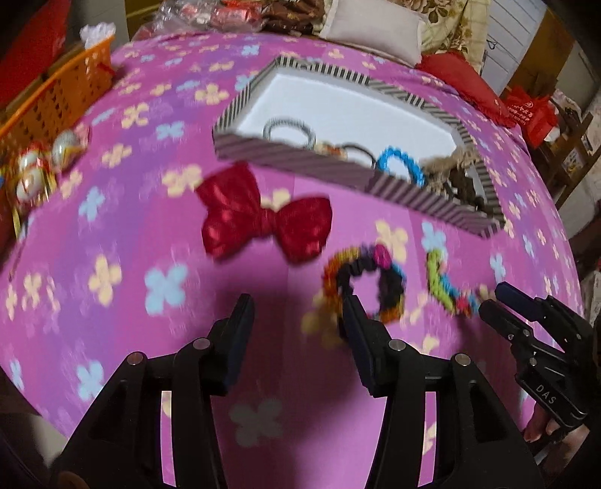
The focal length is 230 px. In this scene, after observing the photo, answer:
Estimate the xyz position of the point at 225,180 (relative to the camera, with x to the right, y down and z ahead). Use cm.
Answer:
(-5.5, -5.0, 16.5)

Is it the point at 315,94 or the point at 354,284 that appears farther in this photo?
the point at 315,94

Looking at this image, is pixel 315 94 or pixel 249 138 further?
pixel 315 94

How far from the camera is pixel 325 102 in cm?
27.4

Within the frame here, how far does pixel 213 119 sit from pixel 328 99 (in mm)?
161

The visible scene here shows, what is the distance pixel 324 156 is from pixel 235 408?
198 mm

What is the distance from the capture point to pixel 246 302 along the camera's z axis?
10.4 centimetres

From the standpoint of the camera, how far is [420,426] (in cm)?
4.0

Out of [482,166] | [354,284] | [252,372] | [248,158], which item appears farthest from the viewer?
[482,166]

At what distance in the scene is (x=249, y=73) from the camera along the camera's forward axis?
0.982 ft

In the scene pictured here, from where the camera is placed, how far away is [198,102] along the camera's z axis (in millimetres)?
245

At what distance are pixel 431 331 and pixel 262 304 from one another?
0.141m

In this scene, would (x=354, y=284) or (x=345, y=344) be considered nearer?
(x=345, y=344)

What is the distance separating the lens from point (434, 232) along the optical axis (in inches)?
8.15

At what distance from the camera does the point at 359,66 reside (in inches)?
14.91

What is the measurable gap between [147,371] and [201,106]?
300 millimetres

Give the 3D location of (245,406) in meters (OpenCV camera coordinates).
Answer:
(-0.034, 0.105, 0.123)

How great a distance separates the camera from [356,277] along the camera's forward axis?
0.554ft

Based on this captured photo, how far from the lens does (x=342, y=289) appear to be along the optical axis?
16.1 centimetres

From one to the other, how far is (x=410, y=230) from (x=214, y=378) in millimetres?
203

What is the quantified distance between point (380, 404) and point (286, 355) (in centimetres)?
8.2

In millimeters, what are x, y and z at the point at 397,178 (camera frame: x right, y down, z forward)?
(86, -58, 178)

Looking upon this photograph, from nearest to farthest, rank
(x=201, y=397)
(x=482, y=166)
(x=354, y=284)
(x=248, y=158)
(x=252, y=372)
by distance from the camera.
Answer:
(x=201, y=397) < (x=252, y=372) < (x=354, y=284) < (x=248, y=158) < (x=482, y=166)
